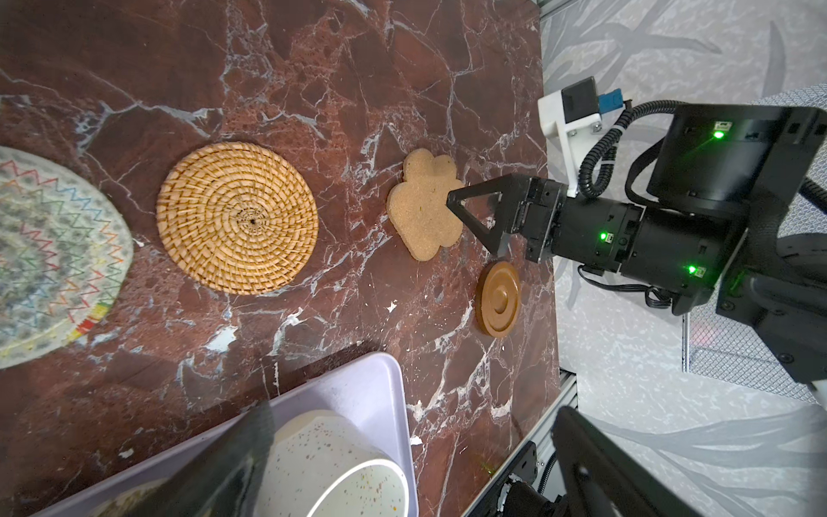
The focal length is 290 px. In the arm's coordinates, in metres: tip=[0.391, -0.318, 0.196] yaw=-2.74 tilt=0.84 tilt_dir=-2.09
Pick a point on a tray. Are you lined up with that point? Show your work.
Tray: pixel (360, 390)
Spot straight below the gripper: (256, 327)
Gap right in the picture ≈ 0.094 m
Gap up in the picture ≈ -0.073 m
Picture right, in the arm's axes = (cos(yaw), sin(yaw)) = (cos(-2.74), sin(-2.74)) = (-0.920, -0.391)
Picture up, in the arm's axes = (-sin(yaw), cos(yaw)) = (0.391, -0.920)
Move = gap right * picture right + gap up * picture up = 0.094 * (-0.920, -0.391) + (-0.073) * (0.391, -0.920) = (-0.115, 0.030) m
Target = tip + move = (0.391, -0.318) + (-0.115, 0.030) = (0.276, -0.288) m
Length of the move = sqrt((-0.115)^2 + 0.030^2) = 0.119 m
Lined up (within 0.02 m)? 0.119 >= 0.02, so no
